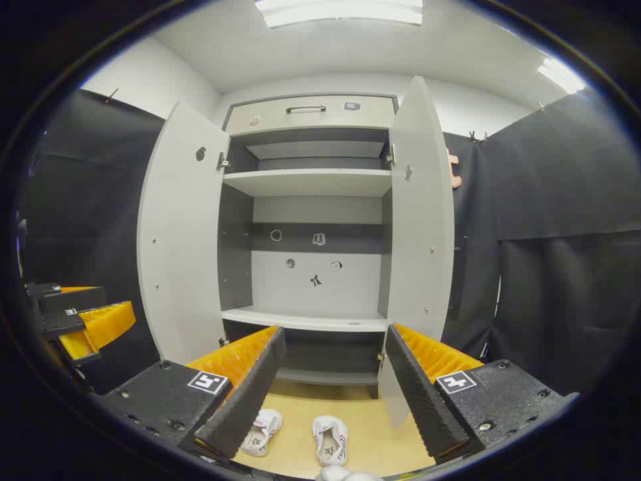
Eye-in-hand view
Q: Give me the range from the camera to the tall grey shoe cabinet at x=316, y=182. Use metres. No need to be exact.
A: 0.53 m
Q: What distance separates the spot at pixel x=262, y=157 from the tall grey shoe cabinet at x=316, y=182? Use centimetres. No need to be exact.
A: 28 cm
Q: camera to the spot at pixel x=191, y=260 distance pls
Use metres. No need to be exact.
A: 0.39 m
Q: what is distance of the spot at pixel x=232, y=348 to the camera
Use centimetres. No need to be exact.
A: 10 cm
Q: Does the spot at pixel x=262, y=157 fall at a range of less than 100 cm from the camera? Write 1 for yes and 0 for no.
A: 1
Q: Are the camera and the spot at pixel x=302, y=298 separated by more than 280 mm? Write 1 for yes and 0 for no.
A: 1
